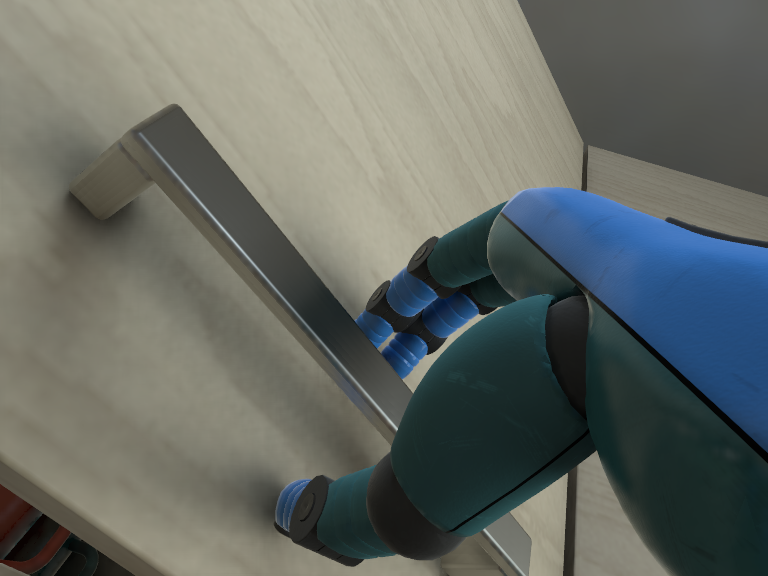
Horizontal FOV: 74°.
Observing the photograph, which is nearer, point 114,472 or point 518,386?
point 518,386

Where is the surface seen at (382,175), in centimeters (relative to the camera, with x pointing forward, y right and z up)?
(25.8, -0.1, 5.7)

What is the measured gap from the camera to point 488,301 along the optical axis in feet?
0.581

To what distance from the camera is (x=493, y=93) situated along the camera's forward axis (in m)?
0.446

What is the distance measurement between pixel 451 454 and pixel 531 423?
15 mm

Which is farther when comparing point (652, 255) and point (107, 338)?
point (107, 338)

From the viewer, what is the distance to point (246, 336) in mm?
163

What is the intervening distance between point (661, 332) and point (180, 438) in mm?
120

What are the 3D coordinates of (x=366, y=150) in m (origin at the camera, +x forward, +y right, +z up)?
(0.253, -0.009, 0.068)

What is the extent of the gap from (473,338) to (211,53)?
0.509ft

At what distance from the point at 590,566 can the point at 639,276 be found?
291 millimetres

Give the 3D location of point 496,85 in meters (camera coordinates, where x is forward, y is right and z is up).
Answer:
(0.460, 0.101, 0.181)

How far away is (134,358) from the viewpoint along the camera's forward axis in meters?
0.133

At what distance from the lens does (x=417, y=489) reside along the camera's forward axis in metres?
0.094

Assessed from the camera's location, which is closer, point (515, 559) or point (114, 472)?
point (114, 472)

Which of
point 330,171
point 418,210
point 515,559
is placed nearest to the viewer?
point 515,559

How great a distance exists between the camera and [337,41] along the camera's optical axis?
0.852ft

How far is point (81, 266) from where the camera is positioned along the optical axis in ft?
0.423

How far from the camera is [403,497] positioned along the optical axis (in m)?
0.098

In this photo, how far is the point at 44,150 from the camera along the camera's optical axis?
0.130 meters

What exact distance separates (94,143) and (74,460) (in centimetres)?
8.3

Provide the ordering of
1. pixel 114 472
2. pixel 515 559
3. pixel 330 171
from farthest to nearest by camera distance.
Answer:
pixel 330 171 > pixel 515 559 > pixel 114 472
